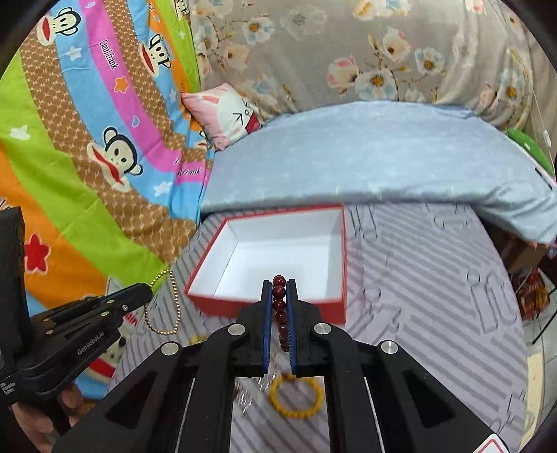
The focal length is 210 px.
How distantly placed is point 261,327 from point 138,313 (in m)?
0.428

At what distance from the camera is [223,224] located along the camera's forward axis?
16.11 inches

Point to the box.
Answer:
(343,251)

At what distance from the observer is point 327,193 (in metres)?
0.444

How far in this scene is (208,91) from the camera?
33.43 inches

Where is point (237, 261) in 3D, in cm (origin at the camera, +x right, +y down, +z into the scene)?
(-8.2, 5.1, 40.9)

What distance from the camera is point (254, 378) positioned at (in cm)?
23.3

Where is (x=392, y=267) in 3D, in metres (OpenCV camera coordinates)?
(0.175, 0.050, 0.299)

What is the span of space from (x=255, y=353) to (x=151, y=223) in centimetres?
53.9

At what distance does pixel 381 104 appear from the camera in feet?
2.793

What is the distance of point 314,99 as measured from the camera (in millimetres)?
977

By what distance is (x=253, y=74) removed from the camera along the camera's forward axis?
91.1 centimetres

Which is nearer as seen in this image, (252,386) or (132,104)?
(252,386)

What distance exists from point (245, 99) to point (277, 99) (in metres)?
0.179

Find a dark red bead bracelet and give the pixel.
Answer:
[280, 302]

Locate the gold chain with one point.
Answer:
(174, 302)

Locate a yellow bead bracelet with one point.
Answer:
(296, 395)

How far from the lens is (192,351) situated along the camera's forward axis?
6.4cm

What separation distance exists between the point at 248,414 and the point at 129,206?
0.511m

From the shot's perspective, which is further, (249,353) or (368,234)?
(368,234)

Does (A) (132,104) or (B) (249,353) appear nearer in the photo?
(B) (249,353)
